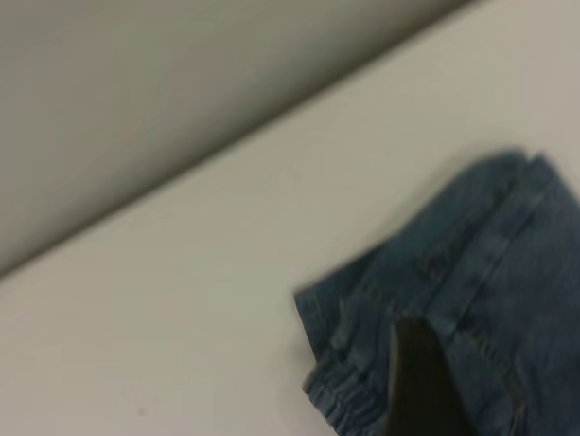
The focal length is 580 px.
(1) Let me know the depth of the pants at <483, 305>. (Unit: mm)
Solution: around 430 mm
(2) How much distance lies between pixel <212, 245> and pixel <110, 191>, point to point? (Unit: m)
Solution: around 0.127 m
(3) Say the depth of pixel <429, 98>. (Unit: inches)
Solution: around 20.1 in
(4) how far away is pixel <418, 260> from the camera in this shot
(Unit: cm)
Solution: around 45.1 cm
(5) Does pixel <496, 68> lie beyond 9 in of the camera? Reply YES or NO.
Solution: YES
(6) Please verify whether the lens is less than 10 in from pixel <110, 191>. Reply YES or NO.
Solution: NO
